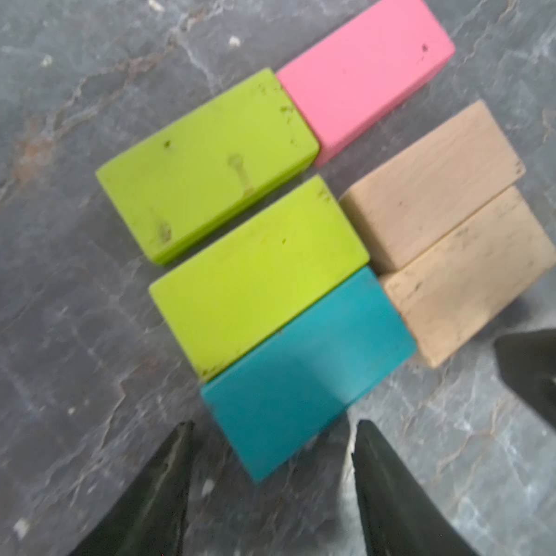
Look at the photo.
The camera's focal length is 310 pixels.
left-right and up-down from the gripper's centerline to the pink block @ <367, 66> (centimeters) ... right 3.2, up 9.8
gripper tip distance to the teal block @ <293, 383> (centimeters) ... 2.2
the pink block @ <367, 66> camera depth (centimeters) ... 10.2
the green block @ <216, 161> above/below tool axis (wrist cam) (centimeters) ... up 7.3
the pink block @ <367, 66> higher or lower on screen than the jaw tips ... higher
